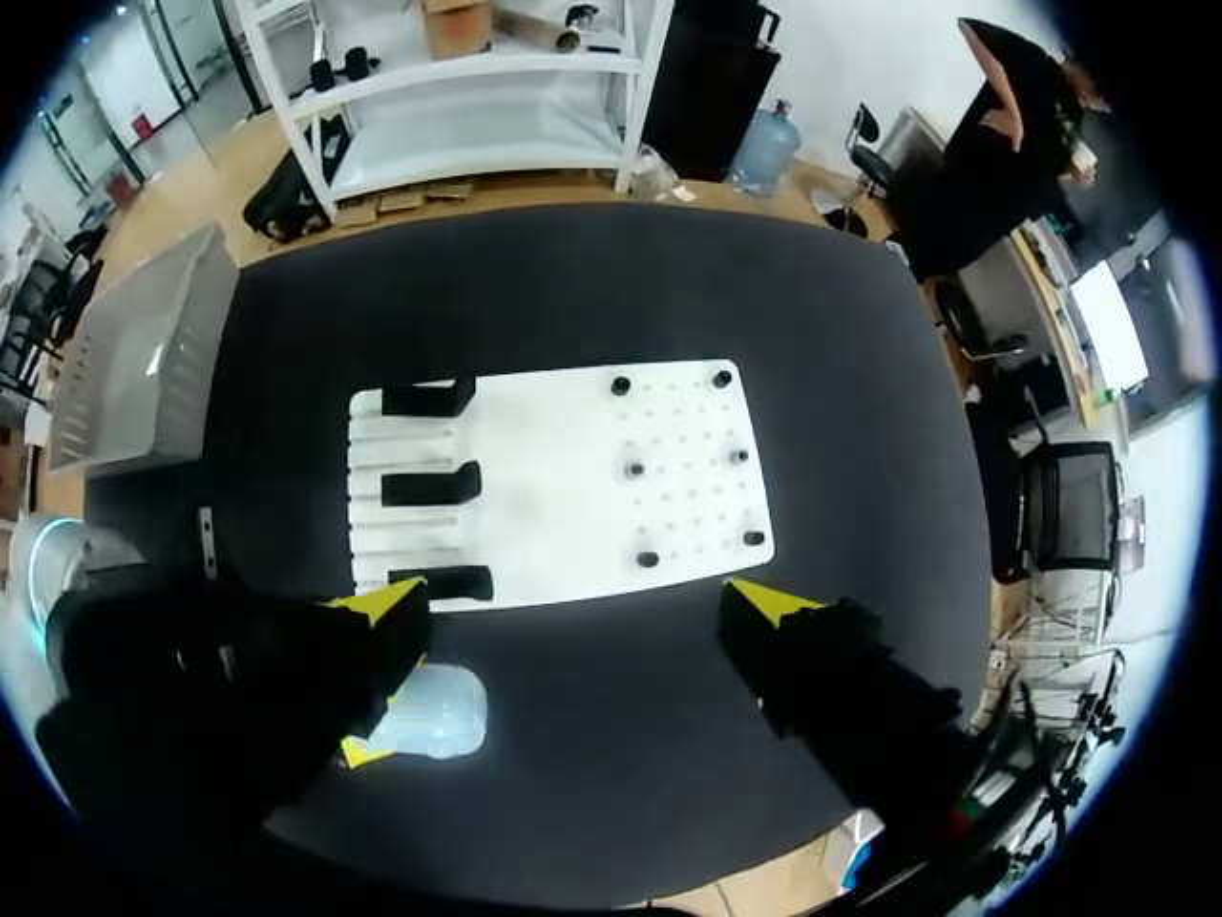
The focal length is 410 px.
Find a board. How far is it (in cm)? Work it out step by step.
Location: (575, 480)
Endpoints: (542, 372), (568, 599)
Apparent size = sqrt((568 - 542)^2 + (599 - 372)^2) = 228 px
Actual size: about 15.7 cm
Depth = focal length * actual size / apparent size = 410 * 15.7 / 228 = 28.2 cm
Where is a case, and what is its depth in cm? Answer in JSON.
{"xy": [434, 717], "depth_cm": 9.4}
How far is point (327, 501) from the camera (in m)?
0.245
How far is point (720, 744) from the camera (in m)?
0.230
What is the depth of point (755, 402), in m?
0.302
